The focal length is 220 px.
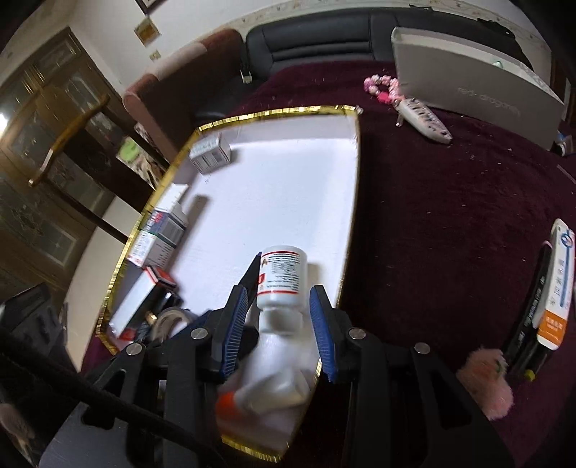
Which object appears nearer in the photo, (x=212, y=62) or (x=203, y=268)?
(x=203, y=268)

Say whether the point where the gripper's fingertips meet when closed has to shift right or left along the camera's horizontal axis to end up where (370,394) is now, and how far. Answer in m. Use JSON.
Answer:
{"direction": "right", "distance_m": 0.026}

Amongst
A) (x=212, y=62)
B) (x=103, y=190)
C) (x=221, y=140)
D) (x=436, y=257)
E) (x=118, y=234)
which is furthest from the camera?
(x=103, y=190)

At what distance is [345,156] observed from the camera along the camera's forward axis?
220 millimetres

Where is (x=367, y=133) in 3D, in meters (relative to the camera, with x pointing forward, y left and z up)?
(0.232, -0.110, 0.125)

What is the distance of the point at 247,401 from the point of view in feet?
0.370

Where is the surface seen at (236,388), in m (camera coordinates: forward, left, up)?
(0.140, 0.031, -0.117)

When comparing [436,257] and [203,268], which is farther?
[203,268]

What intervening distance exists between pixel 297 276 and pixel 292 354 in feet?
0.193

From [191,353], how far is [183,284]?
156 mm

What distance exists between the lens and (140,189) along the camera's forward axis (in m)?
0.727

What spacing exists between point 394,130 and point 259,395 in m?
0.294

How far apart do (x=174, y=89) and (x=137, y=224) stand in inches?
43.63

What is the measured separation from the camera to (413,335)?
4.79 inches

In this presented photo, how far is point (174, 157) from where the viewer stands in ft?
3.719

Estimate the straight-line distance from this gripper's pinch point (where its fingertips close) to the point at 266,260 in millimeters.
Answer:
32

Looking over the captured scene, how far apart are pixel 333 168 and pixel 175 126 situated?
3.751ft

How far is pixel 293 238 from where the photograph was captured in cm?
19.3

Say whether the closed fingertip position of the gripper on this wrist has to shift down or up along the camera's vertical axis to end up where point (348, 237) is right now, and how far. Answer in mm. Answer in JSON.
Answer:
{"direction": "up", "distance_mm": 36}

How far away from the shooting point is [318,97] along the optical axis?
1.013ft

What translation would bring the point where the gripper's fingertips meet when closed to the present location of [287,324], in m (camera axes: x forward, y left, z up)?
(0.006, -0.006, -0.020)

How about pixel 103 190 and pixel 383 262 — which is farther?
pixel 103 190

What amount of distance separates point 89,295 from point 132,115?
174.9 cm

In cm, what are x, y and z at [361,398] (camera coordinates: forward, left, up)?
(4.7, -2.4, -4.6)

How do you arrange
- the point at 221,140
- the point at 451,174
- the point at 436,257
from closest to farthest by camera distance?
the point at 436,257 < the point at 451,174 < the point at 221,140

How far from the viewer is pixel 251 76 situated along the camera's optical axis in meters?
1.118

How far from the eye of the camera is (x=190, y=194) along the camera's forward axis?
0.272 metres
